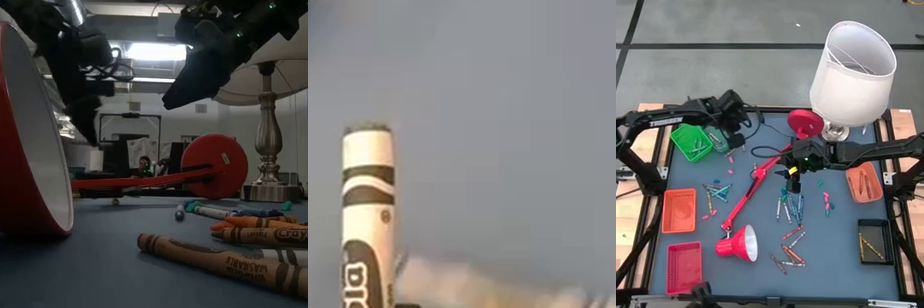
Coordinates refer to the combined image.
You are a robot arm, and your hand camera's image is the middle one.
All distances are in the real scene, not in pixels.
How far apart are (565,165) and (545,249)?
0.027 meters

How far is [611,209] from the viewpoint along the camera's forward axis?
0.219m

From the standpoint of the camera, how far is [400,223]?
21.7 centimetres

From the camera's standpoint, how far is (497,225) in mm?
217

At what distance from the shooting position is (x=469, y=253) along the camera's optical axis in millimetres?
215

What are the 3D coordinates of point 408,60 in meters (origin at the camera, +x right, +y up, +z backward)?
(-0.019, 0.032, -0.229)

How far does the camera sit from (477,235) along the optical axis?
0.217 meters

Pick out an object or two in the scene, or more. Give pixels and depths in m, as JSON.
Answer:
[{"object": "white crayon", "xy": [366, 292], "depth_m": 0.103}]

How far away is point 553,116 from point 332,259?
0.280ft

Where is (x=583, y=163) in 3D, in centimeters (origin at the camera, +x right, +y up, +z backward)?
(3.6, -0.4, -22.2)

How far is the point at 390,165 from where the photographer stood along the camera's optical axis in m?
0.113

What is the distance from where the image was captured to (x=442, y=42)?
0.756ft

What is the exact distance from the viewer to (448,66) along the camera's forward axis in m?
0.229
